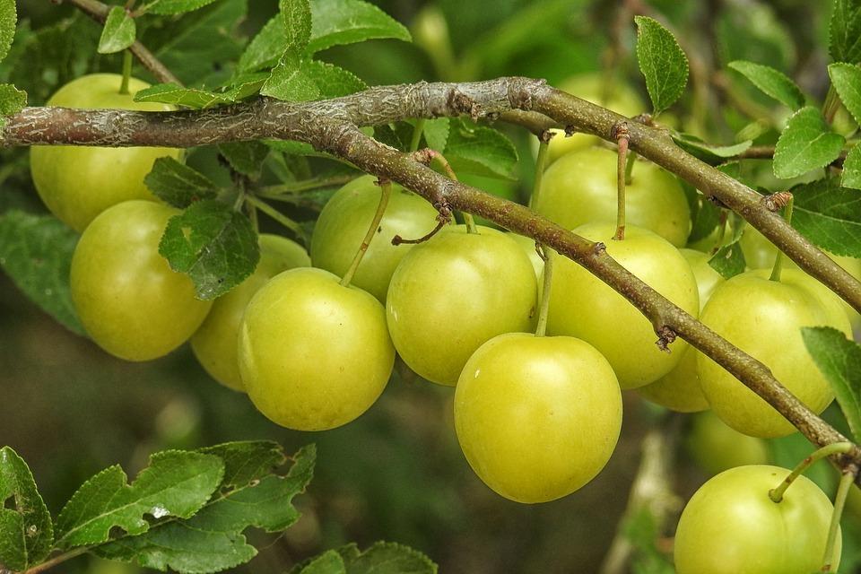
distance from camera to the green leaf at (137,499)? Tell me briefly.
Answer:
Maybe 27.6 centimeters.
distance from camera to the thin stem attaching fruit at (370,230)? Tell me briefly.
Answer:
Maybe 27.2 centimeters.
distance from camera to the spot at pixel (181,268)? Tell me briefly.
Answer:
Maybe 28.4 centimeters.
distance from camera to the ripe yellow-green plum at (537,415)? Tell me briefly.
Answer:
Maybe 25.0 centimeters.
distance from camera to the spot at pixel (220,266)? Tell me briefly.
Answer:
Maybe 28.8 centimeters.
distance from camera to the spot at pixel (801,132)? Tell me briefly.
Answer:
Maybe 28.1 centimeters.
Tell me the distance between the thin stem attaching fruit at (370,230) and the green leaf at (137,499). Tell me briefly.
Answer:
6.5 centimeters
